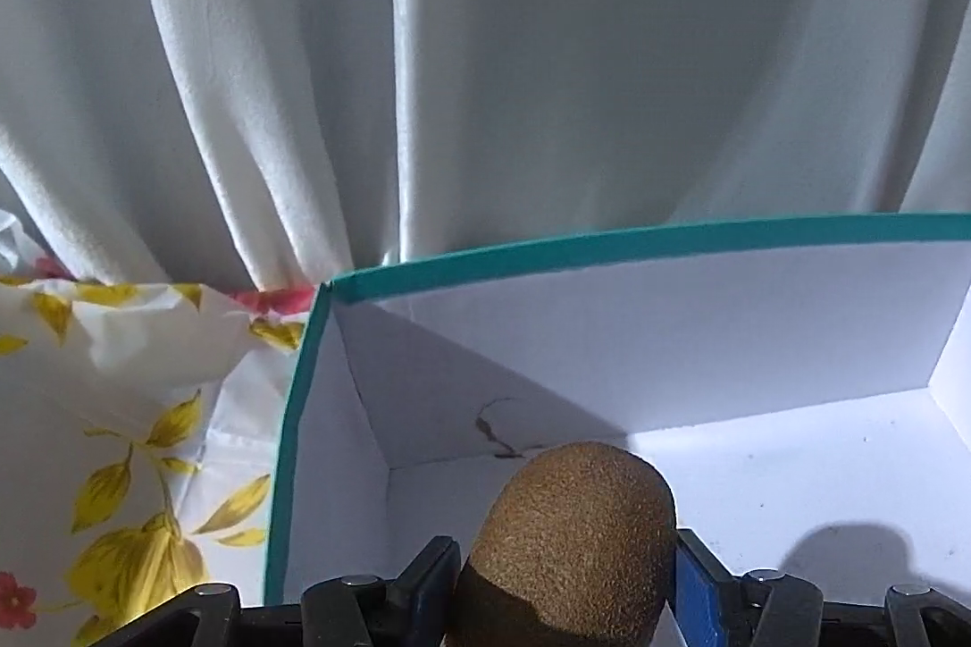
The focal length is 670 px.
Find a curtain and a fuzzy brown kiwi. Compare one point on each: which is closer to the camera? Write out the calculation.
Curtain: at (557, 20), depth ≈ 29.9 cm
Fuzzy brown kiwi: at (562, 587), depth ≈ 11.9 cm
Compare the depths: 11.9 < 29.9
Closer: fuzzy brown kiwi
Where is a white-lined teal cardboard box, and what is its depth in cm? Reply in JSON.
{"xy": [754, 239], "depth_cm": 23.9}
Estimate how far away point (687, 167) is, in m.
0.385
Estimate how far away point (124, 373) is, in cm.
28.9
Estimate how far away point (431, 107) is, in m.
0.308
